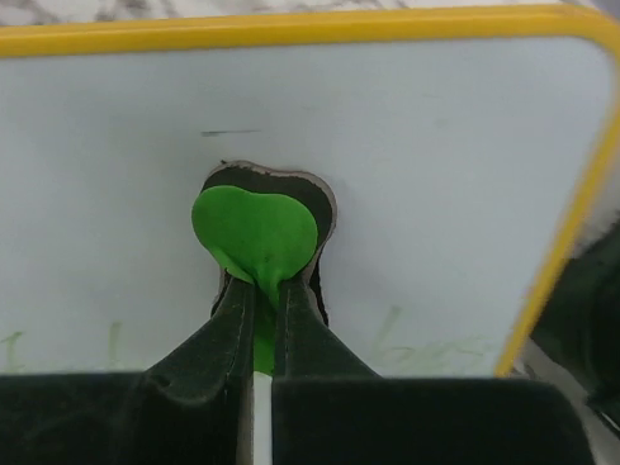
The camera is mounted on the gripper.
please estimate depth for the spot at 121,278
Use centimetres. Its depth is about 17.3cm.
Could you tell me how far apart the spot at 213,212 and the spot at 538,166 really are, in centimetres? 9.4cm
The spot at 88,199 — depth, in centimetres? Somewhere near 14.7cm.
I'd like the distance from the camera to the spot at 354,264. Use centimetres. Depth: 17.1cm.
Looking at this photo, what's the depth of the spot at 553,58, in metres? It's about 0.123m away.
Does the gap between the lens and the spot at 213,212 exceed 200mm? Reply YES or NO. NO
